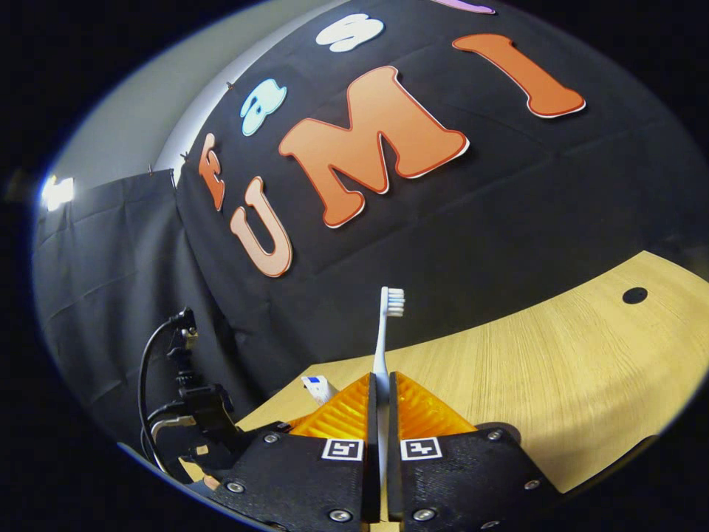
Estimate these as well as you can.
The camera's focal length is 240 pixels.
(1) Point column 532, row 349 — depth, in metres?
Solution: 0.281
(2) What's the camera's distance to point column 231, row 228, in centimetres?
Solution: 80.0
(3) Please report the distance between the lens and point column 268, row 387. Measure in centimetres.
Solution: 96.8
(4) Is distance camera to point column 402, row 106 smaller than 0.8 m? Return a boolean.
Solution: true
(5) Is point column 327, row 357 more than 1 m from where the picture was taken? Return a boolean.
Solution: false
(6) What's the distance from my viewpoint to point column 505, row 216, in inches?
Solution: 13.8
